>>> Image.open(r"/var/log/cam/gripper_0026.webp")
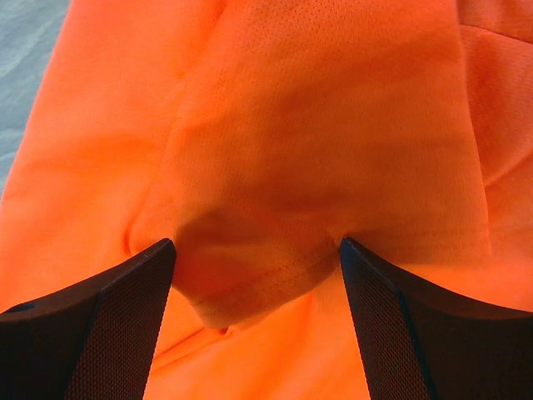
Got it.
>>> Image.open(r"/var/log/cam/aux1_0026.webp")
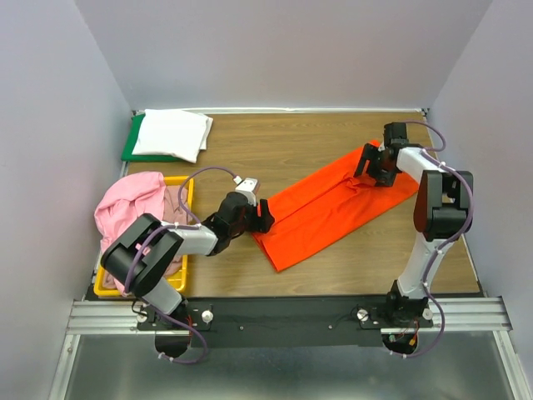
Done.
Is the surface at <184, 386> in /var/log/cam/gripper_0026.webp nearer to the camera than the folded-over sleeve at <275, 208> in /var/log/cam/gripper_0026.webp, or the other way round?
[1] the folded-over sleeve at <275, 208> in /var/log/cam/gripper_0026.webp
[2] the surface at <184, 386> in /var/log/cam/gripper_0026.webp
[1] the folded-over sleeve at <275, 208> in /var/log/cam/gripper_0026.webp
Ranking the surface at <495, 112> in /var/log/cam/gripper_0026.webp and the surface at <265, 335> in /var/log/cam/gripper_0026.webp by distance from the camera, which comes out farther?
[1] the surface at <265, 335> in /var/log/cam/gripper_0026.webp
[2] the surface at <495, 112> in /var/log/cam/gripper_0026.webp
[1] the surface at <265, 335> in /var/log/cam/gripper_0026.webp
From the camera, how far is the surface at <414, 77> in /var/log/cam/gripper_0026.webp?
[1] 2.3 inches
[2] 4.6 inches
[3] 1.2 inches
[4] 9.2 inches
[2] 4.6 inches
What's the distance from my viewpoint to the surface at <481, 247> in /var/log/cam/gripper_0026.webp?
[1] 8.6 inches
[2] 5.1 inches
[2] 5.1 inches
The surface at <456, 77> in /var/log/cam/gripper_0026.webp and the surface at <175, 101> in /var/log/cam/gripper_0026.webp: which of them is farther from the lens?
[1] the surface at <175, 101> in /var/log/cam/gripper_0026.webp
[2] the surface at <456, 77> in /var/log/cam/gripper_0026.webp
[1] the surface at <175, 101> in /var/log/cam/gripper_0026.webp
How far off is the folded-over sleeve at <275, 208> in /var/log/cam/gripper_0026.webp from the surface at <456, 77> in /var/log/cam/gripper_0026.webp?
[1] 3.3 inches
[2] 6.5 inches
[1] 3.3 inches
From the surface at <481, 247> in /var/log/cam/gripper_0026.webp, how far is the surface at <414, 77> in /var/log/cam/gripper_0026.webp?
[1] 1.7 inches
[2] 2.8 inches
[2] 2.8 inches
